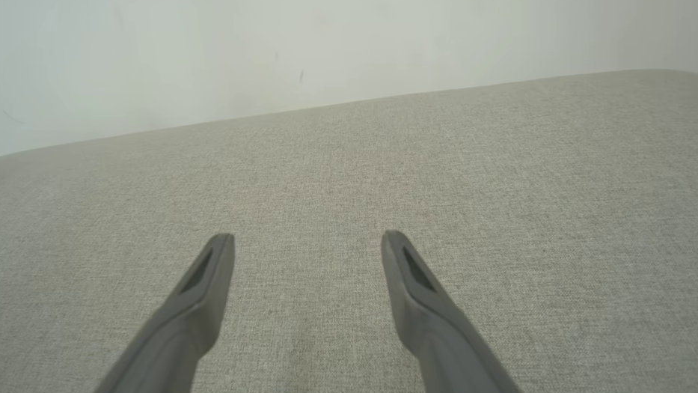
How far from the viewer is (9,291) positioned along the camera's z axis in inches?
9.05

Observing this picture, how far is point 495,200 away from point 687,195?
0.373 feet

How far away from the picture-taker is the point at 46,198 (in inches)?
12.94

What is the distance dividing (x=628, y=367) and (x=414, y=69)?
52.3 cm

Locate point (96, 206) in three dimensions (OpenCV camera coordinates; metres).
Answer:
(-0.220, 0.008, 0.301)

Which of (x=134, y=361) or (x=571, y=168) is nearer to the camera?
(x=134, y=361)

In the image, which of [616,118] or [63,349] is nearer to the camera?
[63,349]

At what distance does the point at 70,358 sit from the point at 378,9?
560 mm

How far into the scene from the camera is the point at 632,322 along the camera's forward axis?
170mm

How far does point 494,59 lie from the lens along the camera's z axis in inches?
23.23

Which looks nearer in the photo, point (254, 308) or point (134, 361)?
point (134, 361)

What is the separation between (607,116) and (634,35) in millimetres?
344

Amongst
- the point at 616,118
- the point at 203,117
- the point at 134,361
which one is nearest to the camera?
the point at 134,361

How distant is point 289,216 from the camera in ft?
0.84

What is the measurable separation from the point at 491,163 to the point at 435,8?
37.0 centimetres

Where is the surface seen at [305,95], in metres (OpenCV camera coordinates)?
(-0.073, -0.169, 0.628)

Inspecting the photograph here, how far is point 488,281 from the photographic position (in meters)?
0.20

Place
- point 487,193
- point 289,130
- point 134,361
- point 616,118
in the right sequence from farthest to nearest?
point 289,130, point 616,118, point 487,193, point 134,361

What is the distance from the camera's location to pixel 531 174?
0.869 ft

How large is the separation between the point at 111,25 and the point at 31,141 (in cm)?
31.7

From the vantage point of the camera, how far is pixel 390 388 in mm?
159

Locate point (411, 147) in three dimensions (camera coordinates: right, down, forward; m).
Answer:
(0.052, -0.040, 0.316)

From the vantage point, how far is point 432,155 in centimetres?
30.1
